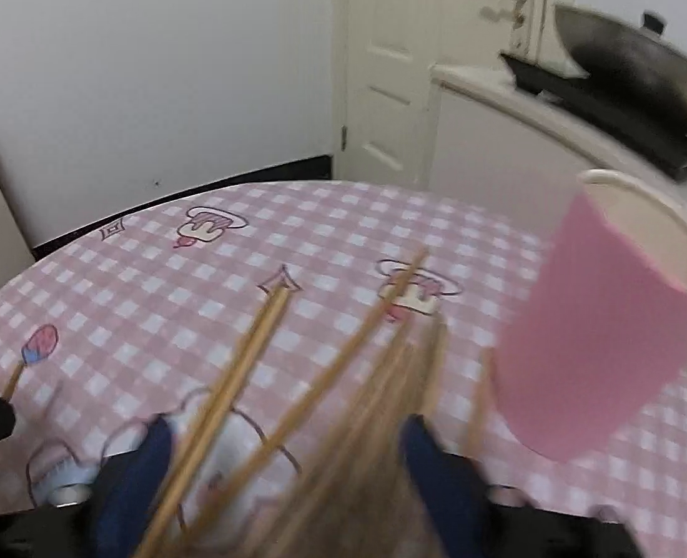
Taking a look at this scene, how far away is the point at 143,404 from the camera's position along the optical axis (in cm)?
15.7

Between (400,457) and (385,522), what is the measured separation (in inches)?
1.15

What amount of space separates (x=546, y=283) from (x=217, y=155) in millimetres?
1508

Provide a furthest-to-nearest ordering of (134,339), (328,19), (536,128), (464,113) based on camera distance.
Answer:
(328,19) → (464,113) → (536,128) → (134,339)

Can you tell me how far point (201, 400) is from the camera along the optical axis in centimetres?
16.3

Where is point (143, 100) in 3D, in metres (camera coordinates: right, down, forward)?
(-0.678, -0.663, 1.147)

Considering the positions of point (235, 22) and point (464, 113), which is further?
point (235, 22)

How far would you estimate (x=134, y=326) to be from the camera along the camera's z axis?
19.3 cm

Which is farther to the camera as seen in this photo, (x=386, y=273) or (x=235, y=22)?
(x=235, y=22)

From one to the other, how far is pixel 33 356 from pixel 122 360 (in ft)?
0.21

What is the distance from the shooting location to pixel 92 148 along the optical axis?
1.13 meters

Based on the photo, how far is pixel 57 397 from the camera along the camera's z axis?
15.2 cm

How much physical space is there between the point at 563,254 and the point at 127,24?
1.41 m

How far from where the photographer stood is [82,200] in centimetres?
121.8

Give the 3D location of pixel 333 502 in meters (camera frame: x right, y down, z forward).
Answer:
(-0.001, 0.086, 0.133)

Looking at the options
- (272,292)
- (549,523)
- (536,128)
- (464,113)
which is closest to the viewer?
(549,523)

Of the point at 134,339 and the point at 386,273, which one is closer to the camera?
the point at 134,339

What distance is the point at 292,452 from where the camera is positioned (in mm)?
148

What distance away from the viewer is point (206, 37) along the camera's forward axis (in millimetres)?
1125

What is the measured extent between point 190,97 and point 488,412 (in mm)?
1439

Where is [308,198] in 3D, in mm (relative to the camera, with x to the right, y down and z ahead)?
(-26, -63, 298)

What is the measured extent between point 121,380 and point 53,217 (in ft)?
4.76

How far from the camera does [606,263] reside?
0.11m
